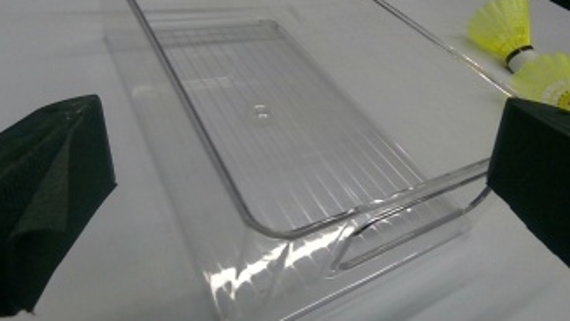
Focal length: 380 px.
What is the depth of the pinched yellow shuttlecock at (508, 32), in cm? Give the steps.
Physical size ≈ 6.1 cm
Edges: (487, 1), (520, 51)
Apparent size = √((520 − 487)² + (51 − 1)²) = 60 px
Depth = focal length × physical size ÷ apparent size = 380 × 6.1 ÷ 60 = 38.6 cm
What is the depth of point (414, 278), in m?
0.183
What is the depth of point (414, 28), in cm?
22.0
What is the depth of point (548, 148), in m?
0.074
